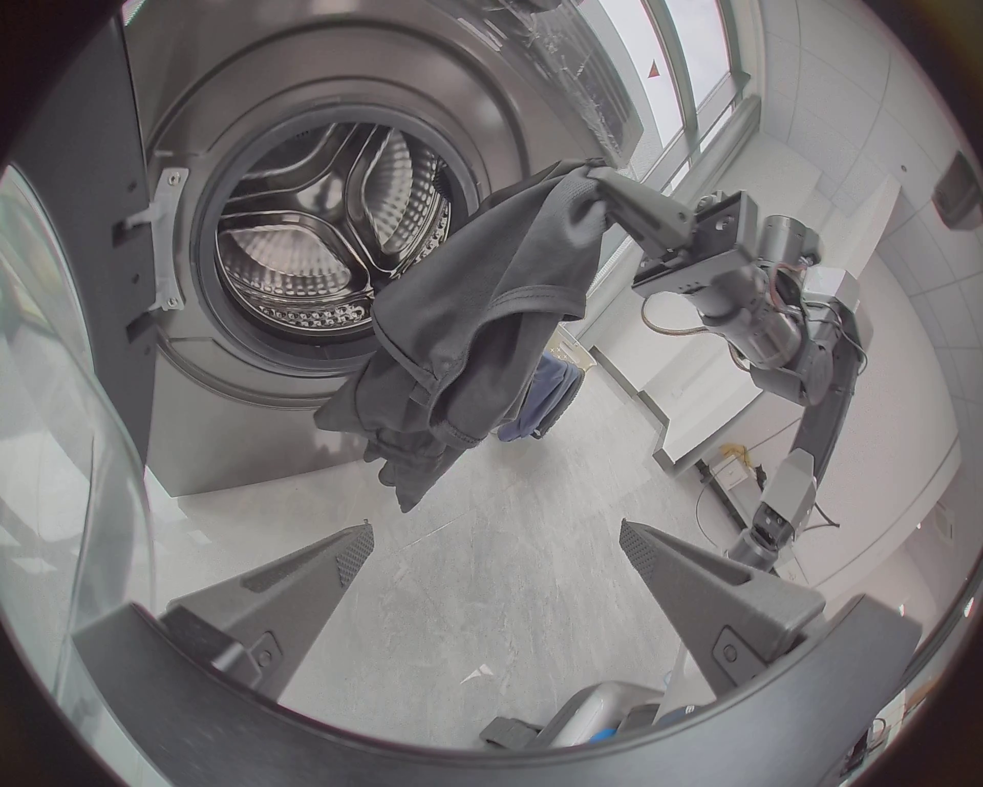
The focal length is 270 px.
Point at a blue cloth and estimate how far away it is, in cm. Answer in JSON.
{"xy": [554, 375], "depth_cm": 72.4}
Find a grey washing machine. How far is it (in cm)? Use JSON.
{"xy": [353, 187], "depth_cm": 38.1}
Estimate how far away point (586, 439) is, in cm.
130.7
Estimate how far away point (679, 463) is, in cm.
154.2
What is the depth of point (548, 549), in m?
0.705
